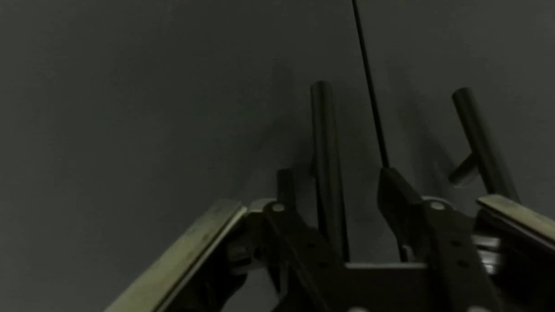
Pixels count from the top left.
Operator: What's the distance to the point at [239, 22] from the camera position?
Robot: 254 millimeters.
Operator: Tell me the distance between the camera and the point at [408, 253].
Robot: 136 millimeters.
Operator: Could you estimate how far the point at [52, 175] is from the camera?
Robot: 190 millimeters.
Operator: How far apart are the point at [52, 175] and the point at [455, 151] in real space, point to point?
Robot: 228 millimeters.
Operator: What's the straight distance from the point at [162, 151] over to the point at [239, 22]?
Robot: 121 millimeters.
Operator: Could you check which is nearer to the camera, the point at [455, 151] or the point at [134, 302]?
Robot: The point at [134, 302].
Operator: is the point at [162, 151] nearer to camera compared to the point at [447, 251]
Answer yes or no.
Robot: No.
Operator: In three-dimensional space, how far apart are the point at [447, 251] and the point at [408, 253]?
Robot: 46 millimeters.
